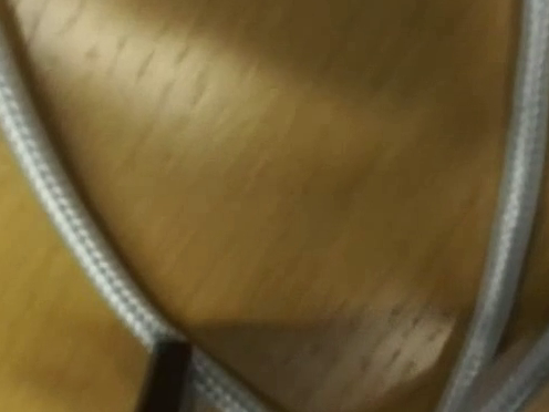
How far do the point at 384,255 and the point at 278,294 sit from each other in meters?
0.02

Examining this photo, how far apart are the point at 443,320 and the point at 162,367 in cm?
5.4

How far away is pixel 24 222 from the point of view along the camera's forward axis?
0.488 ft

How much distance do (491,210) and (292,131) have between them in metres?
0.04

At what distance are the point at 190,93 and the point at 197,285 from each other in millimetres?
36

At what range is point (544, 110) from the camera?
14.4cm

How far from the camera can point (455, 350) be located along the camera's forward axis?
15.7cm

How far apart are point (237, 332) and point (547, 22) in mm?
78

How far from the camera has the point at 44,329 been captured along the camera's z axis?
154 millimetres

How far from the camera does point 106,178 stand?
14.7 cm

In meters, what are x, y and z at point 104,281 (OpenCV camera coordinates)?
(-0.031, 0.014, 0.148)

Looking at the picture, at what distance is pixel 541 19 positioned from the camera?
0.14 m

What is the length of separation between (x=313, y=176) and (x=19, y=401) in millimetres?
73

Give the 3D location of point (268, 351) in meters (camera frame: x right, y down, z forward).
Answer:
(-0.001, 0.028, 0.156)

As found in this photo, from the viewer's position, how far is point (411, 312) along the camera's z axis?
15.5 centimetres

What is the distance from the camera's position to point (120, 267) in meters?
0.15

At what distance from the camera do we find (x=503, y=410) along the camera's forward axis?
0.510ft

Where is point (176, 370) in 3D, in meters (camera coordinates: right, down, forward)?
(-0.017, 0.029, 0.141)
